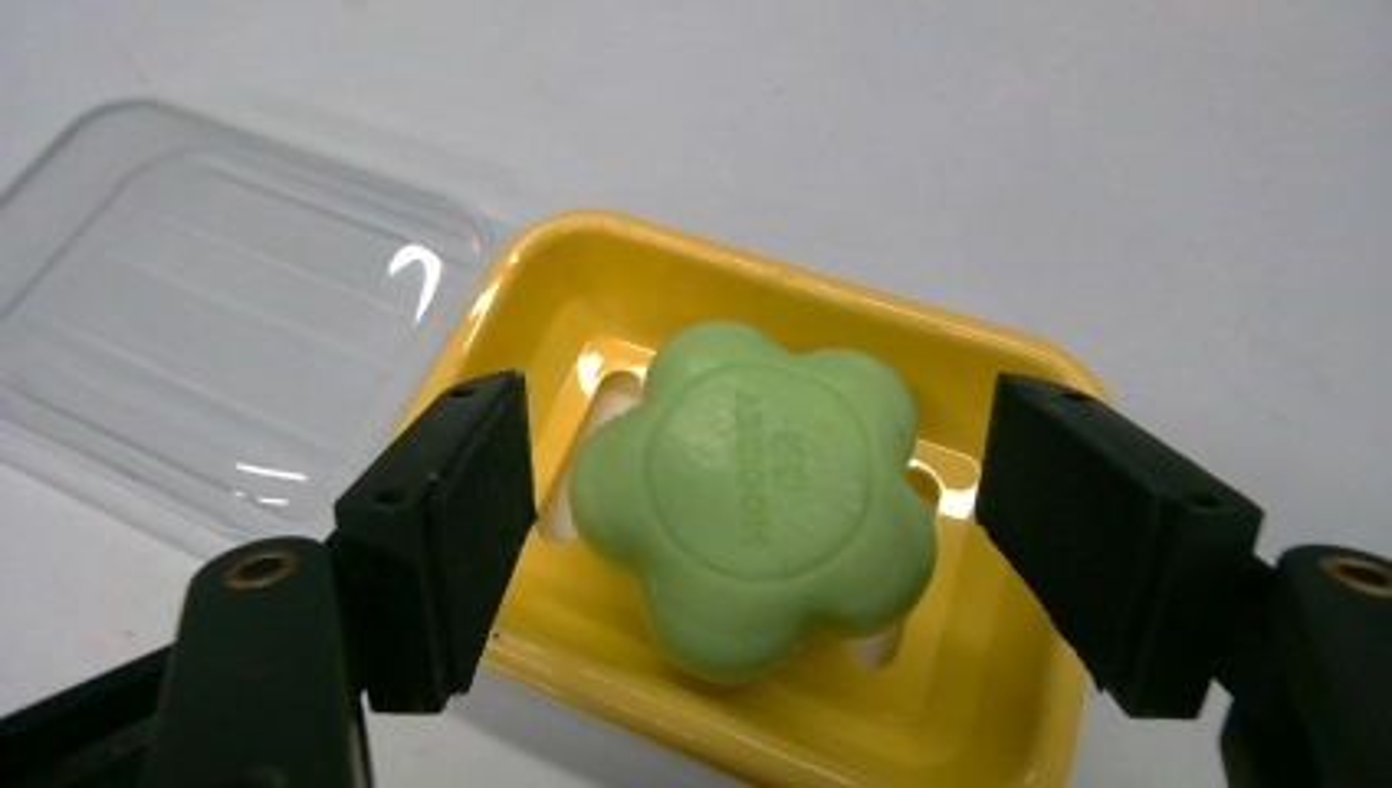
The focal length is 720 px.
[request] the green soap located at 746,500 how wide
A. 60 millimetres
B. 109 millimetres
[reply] A. 60 millimetres
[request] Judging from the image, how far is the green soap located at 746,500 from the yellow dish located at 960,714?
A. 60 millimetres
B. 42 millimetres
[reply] A. 60 millimetres
